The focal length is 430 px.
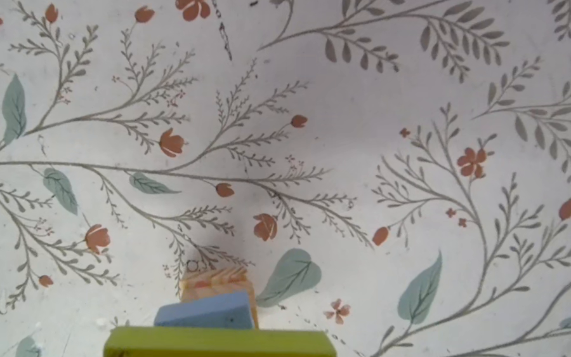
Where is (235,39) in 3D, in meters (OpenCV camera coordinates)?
(-0.024, -0.059, 0.191)

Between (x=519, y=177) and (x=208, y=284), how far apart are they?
0.15 metres

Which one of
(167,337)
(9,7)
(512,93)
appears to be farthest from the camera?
(512,93)

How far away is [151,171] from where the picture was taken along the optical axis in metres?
0.19

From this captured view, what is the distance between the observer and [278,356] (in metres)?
0.10

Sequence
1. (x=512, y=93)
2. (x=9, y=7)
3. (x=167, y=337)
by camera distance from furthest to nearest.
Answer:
(x=512, y=93), (x=9, y=7), (x=167, y=337)

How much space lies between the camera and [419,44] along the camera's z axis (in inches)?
8.07

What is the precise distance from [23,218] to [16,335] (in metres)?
0.05

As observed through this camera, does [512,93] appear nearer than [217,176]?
No

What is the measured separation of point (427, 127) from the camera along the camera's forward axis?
207mm

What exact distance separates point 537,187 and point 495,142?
27mm

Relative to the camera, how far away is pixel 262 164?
0.639 ft

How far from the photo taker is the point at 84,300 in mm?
183

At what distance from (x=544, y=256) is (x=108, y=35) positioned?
219mm

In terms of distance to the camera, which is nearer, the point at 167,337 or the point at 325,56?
the point at 167,337

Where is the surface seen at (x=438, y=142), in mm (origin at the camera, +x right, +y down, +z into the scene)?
(66, -15, 208)

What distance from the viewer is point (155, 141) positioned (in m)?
0.19

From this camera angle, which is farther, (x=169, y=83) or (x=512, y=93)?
(x=512, y=93)

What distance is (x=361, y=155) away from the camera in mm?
202

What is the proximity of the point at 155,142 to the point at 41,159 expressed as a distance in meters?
0.05

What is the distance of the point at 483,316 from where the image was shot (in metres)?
0.21

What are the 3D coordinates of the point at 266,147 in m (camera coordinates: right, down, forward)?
(-0.010, -0.013, 0.195)

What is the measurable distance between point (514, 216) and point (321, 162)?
0.297 ft
